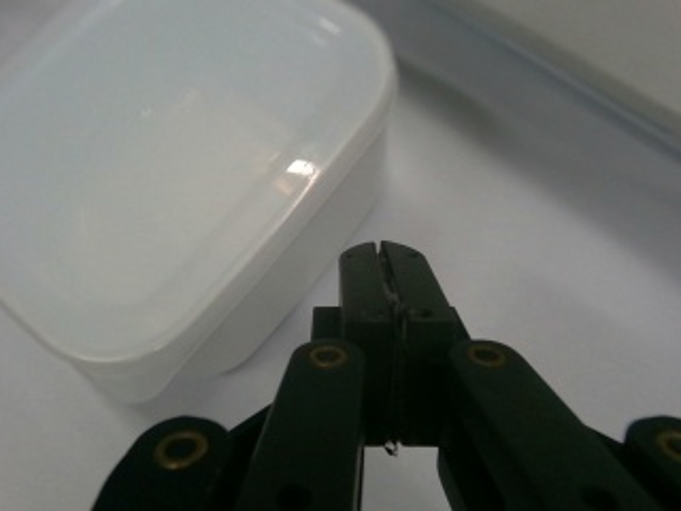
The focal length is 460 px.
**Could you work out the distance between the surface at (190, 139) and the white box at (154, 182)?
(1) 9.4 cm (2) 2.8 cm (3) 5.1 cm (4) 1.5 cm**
(4)

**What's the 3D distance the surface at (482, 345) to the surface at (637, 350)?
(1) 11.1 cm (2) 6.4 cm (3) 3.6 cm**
(1)

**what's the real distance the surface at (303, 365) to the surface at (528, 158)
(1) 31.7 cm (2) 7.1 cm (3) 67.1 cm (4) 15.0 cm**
(4)

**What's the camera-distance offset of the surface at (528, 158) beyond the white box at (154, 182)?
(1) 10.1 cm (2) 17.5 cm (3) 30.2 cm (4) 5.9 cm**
(4)

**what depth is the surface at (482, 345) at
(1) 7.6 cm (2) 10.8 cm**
(1)

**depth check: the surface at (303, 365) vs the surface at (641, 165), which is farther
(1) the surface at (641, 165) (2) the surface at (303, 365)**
(1)

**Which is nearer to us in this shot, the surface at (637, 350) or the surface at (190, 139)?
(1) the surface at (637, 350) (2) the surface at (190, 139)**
(2)

